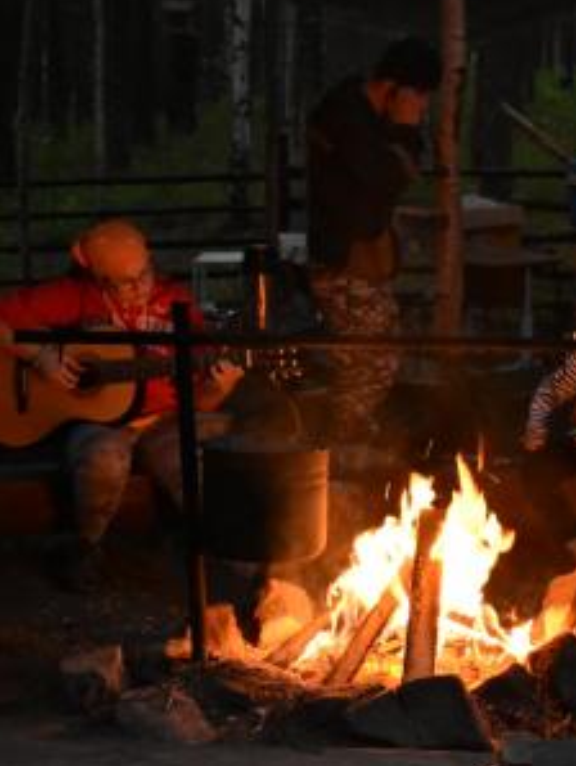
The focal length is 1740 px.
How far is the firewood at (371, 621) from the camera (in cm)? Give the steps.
Edges: (408, 569), (333, 688)
Real size ≈ 48.0 cm
Size in pixels = √((408 - 333)² + (688 - 569)²) = 141 px
Distance from the camera = focal length × real size / size in pixels = 1740 × 48.0 / 141 = 592.3 cm
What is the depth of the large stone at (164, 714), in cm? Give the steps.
Edges: (113, 717), (214, 727)
Real size ≈ 30.8 cm
Size in pixels = √((214 - 113)² + (727 - 717)²) = 101 px
Distance from the camera = focal length × real size / size in pixels = 1740 × 30.8 / 101 = 530.6 cm
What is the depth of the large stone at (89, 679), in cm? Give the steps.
Edges: (93, 647), (93, 714)
Real size ≈ 21.8 cm
Size in pixels = 714 - 647 = 67 px
Distance from the camera = focal length × real size / size in pixels = 1740 × 21.8 / 67 = 566.1 cm
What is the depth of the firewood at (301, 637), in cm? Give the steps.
Edges: (273, 664), (327, 615)
Real size ≈ 25.4 cm
Size in pixels = √((327 - 273)² + (664 - 615)²) = 73 px
Distance from the camera = focal length × real size / size in pixels = 1740 × 25.4 / 73 = 605.4 cm
